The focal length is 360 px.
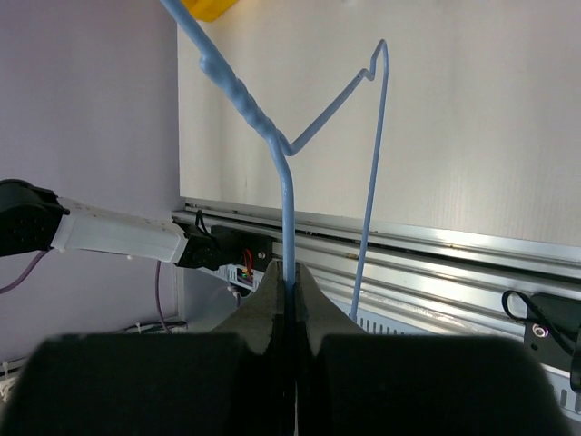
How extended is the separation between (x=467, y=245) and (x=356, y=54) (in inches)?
11.67

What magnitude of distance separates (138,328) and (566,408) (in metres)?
0.863

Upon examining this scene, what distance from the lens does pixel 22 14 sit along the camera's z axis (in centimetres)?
67.9

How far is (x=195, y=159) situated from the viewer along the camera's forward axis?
0.832 meters

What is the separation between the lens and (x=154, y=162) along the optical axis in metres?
0.892

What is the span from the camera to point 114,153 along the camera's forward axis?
0.822 meters

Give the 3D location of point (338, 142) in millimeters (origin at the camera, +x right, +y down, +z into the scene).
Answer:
(65, -118, 528)

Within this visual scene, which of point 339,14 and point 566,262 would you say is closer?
point 566,262

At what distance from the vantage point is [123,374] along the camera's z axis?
0.031 meters

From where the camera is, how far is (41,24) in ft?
2.300

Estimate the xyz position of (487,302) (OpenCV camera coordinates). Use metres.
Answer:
(0.218, 0.091, 0.398)

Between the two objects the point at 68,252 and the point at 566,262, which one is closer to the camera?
the point at 566,262

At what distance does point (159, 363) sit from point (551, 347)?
431mm

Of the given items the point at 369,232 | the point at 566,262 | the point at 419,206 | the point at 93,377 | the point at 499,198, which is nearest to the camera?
the point at 93,377

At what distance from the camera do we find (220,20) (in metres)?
0.714

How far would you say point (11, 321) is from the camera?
0.719 m

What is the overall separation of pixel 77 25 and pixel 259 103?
0.451 meters
